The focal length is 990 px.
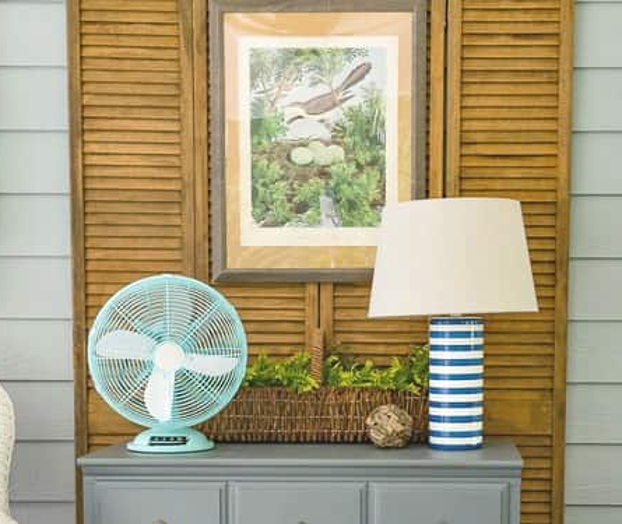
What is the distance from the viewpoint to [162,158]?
8.79 feet

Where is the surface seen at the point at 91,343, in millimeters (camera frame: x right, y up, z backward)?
(-518, -192, -2342)

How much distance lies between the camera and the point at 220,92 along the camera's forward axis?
8.73ft

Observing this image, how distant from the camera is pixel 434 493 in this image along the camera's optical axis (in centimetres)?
223

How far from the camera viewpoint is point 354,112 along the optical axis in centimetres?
266

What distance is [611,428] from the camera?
2650 millimetres

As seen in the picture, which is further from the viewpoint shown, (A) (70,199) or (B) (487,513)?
(A) (70,199)

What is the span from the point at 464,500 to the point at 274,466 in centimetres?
44

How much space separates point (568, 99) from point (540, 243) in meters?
0.38

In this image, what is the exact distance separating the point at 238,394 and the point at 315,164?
0.65m

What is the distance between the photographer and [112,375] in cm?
236

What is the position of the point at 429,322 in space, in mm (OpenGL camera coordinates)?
(307, -156, -2562)

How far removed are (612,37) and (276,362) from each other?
1.23 meters

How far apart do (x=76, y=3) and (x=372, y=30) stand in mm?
783

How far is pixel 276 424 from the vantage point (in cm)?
253

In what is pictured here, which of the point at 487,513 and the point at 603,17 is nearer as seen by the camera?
the point at 487,513

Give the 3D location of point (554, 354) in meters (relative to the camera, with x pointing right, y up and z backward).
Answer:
(0.65, -0.25, -2.64)

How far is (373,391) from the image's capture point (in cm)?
253

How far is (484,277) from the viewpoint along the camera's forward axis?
90.0 inches

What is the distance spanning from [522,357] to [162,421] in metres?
0.97
